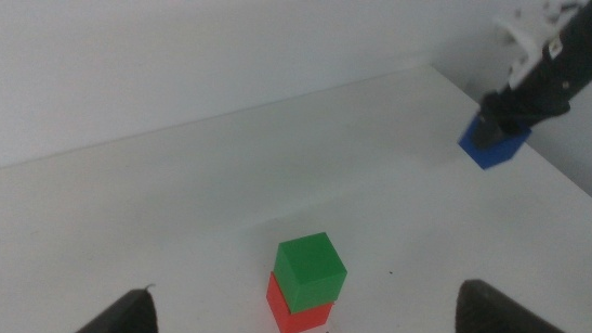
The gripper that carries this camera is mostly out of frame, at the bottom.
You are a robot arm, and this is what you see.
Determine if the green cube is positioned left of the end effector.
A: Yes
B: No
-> B: No
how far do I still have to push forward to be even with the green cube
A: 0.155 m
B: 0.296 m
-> B: 0.296 m
